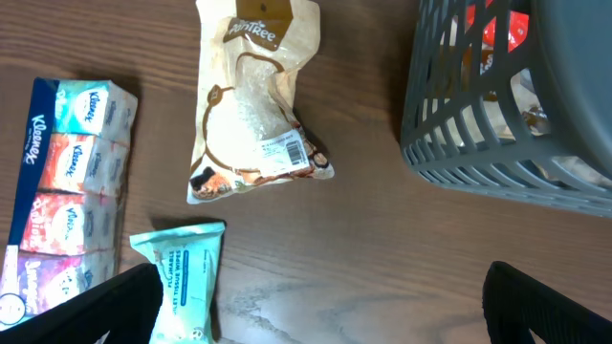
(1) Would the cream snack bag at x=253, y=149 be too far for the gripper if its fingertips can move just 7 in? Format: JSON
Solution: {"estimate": true}
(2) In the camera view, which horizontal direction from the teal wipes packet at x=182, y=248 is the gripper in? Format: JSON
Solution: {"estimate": "right"}
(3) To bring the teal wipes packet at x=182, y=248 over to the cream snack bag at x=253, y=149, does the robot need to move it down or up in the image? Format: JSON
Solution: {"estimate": "up"}
